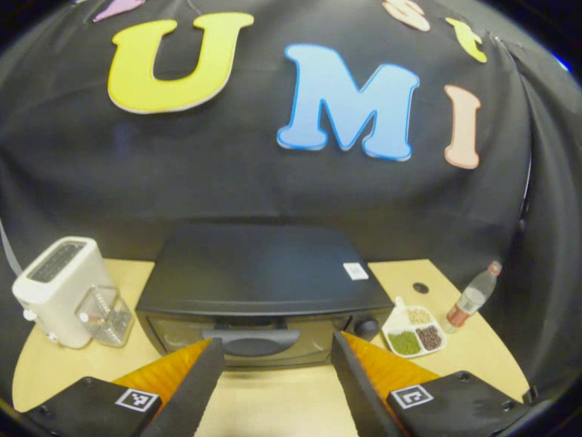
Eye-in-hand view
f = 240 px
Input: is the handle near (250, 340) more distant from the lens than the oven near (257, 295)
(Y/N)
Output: N
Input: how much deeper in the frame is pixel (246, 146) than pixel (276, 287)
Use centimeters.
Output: 25.1 centimetres, approximately.
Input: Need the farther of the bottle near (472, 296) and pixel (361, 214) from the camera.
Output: Pixel (361, 214) lies farther out.
